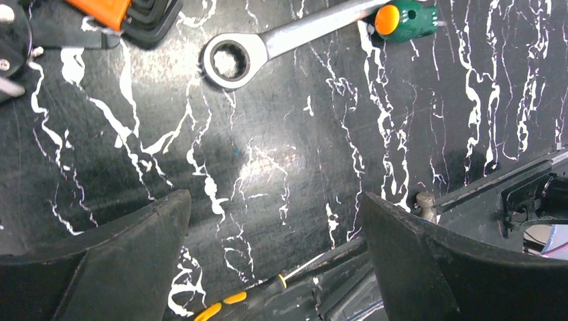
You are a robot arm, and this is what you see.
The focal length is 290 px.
- In this wrist-cam shot, is the black-and-yellow screwdriver seen at (241, 305) right of the fingers?
(A) No
(B) Yes
- (A)
- In this wrist-cam shot, is the wrench seen at (253, 49) right of the fingers?
(A) No
(B) Yes
- (A)
- How much does the wrist need to advance for the fingertips to be even with the wrench seen at (253, 49)?
(A) 7.3 inches
(B) 4.1 inches
(C) 1.3 inches
(D) 2.3 inches
- (B)
